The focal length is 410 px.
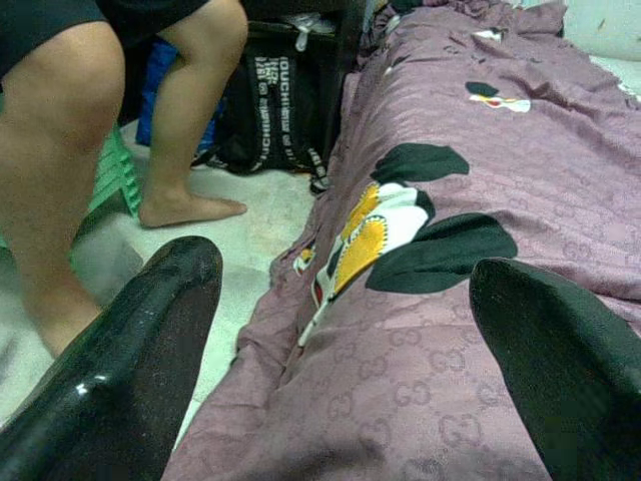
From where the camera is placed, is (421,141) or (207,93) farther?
(207,93)

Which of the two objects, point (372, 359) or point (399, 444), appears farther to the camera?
point (372, 359)

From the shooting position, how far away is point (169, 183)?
34.05 inches

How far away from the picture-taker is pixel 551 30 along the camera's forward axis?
1094 millimetres

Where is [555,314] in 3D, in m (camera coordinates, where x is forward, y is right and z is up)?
(0.071, 0.040, -0.013)

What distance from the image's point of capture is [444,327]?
8.36 inches

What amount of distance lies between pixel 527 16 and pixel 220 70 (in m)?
0.894

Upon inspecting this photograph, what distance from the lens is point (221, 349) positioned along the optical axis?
2.320 feet

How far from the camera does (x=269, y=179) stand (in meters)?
1.175

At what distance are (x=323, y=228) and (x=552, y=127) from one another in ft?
1.287

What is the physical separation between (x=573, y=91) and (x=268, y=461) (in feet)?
2.201

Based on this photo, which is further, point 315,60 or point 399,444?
point 315,60

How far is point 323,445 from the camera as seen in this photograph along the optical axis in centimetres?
18.8

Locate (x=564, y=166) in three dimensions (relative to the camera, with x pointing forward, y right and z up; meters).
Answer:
(0.422, 0.249, 0.076)

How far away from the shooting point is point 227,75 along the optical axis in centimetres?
77.6

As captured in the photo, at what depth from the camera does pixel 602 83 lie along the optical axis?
28.91 inches

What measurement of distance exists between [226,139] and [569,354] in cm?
117.5

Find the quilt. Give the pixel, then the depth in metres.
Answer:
[451,332], 0.208 metres
